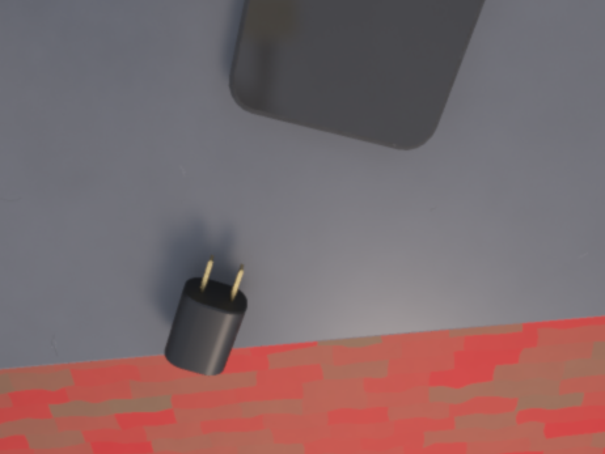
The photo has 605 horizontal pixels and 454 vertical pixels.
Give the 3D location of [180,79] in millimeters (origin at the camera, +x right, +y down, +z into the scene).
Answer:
(-45, -54, 185)

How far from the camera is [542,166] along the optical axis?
0.206 meters

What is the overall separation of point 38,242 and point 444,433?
4.439ft

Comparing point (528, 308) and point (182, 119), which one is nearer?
point (182, 119)

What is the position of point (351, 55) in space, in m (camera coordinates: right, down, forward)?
(0.016, -0.059, 0.178)

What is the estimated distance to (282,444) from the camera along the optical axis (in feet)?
4.362

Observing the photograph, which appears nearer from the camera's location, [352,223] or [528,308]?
[352,223]

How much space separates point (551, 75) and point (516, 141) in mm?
25

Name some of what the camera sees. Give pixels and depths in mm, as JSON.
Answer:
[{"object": "plug", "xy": [206, 323], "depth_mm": 197}]

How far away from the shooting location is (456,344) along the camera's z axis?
1.240 m

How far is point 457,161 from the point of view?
20.3 cm

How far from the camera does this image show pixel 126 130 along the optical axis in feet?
0.624

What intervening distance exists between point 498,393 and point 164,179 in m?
1.310

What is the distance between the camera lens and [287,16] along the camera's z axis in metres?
0.172

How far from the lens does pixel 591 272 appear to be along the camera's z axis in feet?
0.739

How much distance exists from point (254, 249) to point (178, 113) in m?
0.063

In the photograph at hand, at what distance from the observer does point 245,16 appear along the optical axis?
6.75 inches
